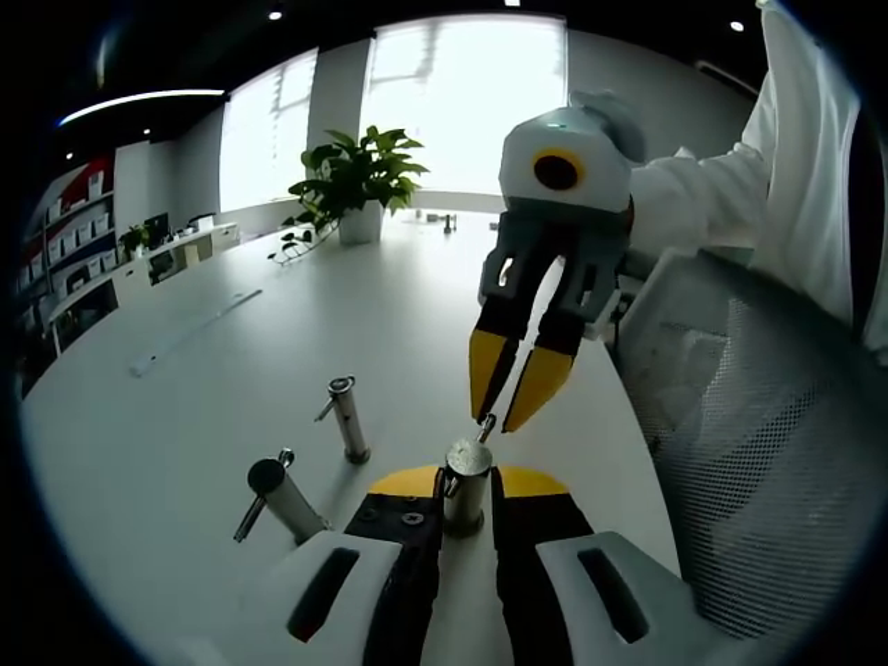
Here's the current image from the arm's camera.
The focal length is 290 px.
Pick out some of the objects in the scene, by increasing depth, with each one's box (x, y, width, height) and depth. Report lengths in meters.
- potted green plant: [289, 126, 138, 118], 0.674 m
- white cabinet: [211, 225, 29, 30], 2.122 m

